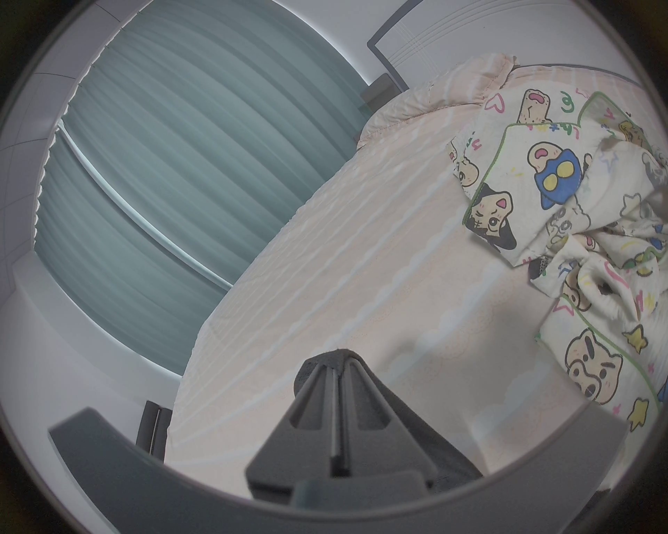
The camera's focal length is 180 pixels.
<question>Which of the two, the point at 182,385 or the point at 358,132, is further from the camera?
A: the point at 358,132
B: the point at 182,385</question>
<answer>A</answer>
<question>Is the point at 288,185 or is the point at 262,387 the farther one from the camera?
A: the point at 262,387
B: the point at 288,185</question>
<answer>B</answer>
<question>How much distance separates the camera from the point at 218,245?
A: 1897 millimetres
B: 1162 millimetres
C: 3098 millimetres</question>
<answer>B</answer>
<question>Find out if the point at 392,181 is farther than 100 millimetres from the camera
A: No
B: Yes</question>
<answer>B</answer>
